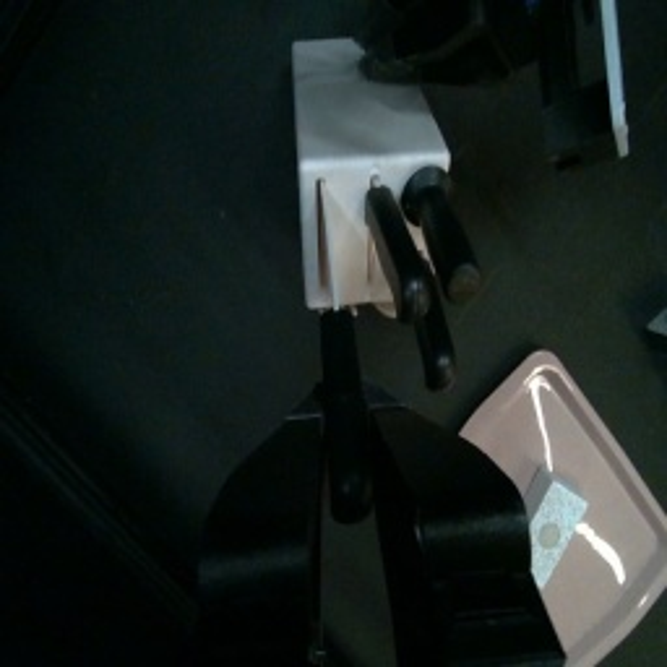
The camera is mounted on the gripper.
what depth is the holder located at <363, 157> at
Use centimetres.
19.1 cm
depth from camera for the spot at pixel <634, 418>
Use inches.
13.5 in
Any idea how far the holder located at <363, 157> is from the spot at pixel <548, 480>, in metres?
0.258 m
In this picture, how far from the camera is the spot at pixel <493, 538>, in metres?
0.072 m
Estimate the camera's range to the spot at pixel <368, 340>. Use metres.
0.325 m
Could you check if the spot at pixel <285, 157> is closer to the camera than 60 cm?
Yes
